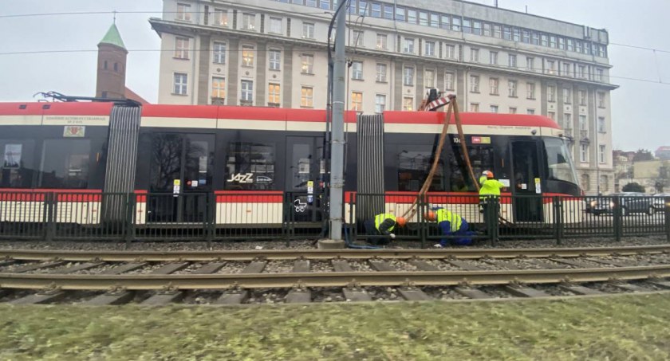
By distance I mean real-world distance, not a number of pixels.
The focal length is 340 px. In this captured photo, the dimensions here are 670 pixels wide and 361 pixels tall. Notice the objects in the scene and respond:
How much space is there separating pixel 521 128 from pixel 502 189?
187 cm

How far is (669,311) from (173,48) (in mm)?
40894

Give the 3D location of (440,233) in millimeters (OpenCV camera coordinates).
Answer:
(2673, 1332, 8625)

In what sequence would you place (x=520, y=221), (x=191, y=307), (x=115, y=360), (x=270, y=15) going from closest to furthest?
(x=115, y=360) < (x=191, y=307) < (x=520, y=221) < (x=270, y=15)

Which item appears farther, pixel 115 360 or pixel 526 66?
pixel 526 66

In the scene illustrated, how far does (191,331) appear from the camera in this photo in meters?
3.05

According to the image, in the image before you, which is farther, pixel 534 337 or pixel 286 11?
pixel 286 11

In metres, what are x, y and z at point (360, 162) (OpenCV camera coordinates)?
(0.71, -0.52, 9.58)

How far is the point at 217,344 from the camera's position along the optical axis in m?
2.79

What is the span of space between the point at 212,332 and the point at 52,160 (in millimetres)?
9185

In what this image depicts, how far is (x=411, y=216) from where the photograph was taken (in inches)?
348

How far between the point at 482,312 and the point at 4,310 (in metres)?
5.08

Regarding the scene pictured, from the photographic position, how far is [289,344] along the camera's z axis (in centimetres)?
280

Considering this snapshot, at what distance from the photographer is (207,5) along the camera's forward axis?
3691cm

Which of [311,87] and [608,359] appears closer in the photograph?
[608,359]

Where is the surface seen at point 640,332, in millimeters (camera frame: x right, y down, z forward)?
(2816, 1402, 3139)

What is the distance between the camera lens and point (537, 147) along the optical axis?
31.8 feet

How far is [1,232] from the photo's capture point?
886 cm

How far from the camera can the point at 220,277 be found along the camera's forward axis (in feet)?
15.6

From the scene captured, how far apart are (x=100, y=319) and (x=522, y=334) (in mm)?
3994

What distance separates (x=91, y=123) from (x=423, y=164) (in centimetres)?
924

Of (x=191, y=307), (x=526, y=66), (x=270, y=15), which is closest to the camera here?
(x=191, y=307)

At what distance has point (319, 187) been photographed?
9.55 metres
